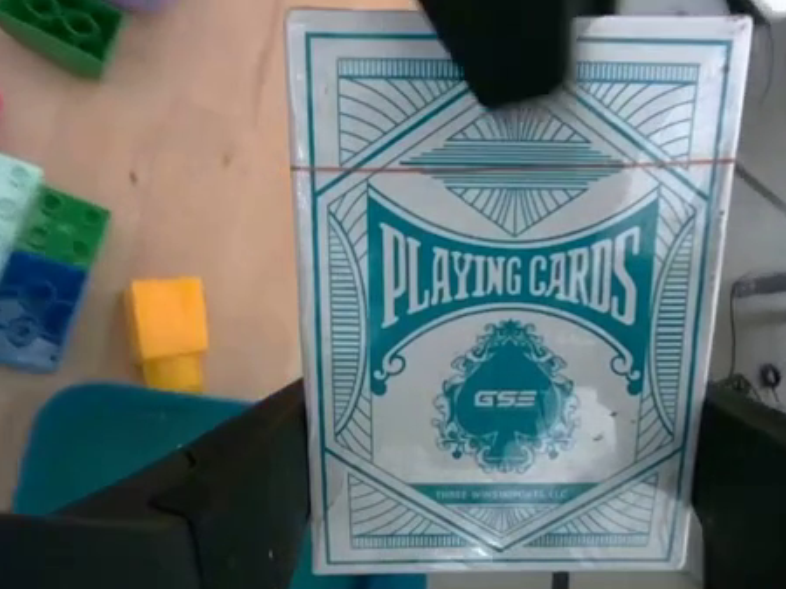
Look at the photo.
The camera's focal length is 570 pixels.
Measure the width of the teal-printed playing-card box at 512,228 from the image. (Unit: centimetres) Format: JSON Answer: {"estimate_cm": 6.4}
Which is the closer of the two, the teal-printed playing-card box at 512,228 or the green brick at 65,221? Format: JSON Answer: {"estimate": "teal-printed playing-card box"}
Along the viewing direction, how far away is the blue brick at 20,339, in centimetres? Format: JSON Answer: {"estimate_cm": 24.1}
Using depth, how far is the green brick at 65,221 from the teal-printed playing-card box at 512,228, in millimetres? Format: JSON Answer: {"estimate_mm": 253}
